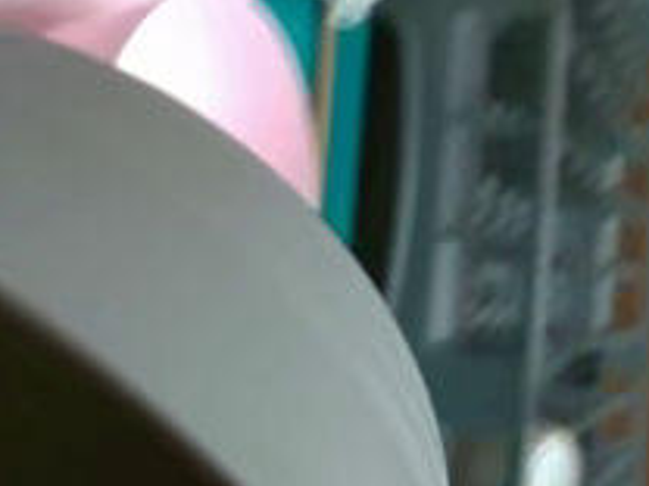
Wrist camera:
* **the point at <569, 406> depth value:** 87.7 centimetres
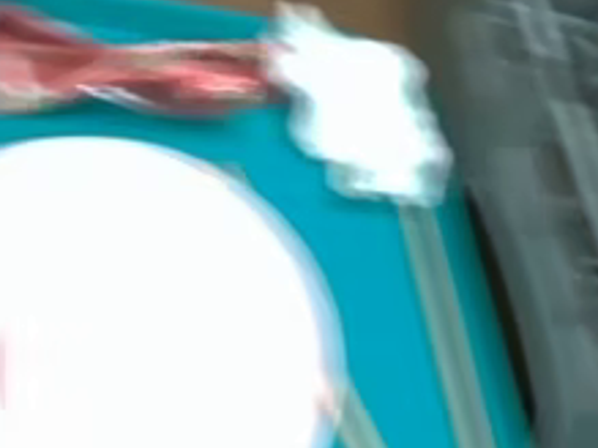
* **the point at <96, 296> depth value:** 39.5 centimetres
